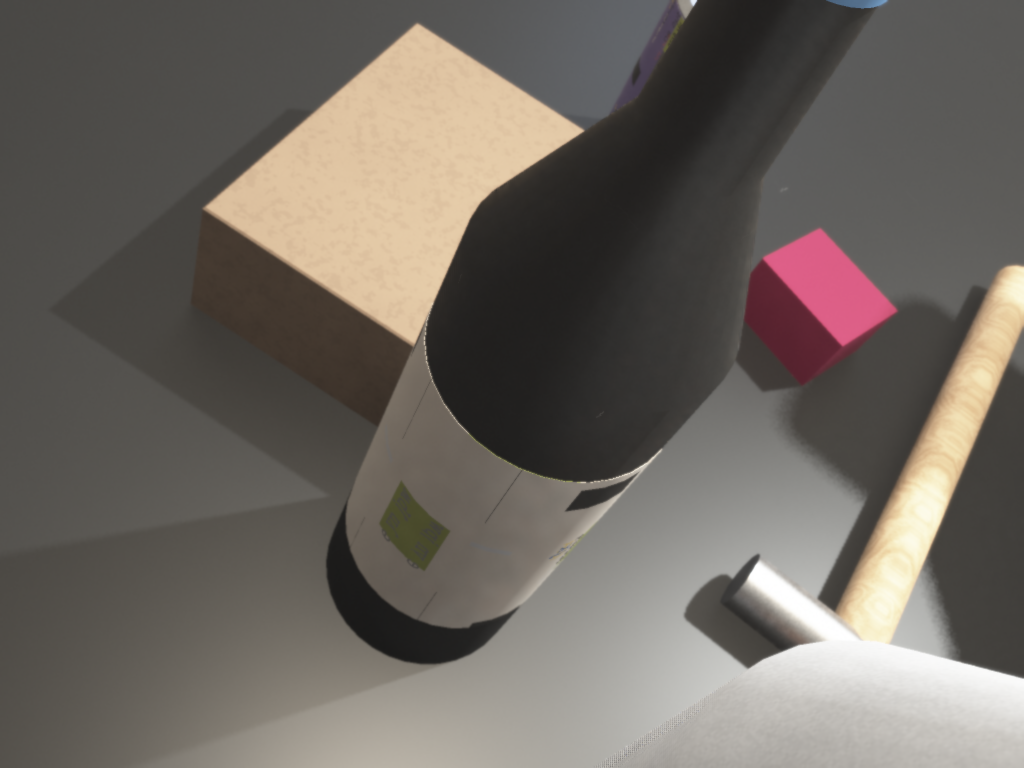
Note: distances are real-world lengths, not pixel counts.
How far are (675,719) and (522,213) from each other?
11.8 cm

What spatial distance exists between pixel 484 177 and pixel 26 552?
232 millimetres

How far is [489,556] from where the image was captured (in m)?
0.31

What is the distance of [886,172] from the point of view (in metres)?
0.66

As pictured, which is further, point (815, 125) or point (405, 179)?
point (815, 125)

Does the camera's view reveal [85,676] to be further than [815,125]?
No

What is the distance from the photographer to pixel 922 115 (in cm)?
70.9

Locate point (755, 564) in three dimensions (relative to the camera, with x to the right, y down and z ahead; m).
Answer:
(0.101, 0.075, 0.432)

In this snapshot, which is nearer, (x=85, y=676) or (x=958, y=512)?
(x=85, y=676)

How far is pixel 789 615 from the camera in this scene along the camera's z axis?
1.391ft

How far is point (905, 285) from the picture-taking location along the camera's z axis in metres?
0.60

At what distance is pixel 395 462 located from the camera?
1.010 feet

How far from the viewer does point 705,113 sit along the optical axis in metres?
0.20

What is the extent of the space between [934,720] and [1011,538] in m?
0.44

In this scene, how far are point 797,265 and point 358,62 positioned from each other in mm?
254

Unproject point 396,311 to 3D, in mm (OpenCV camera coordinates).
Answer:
(-44, -27, 394)

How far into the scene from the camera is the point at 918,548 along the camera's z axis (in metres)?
0.47
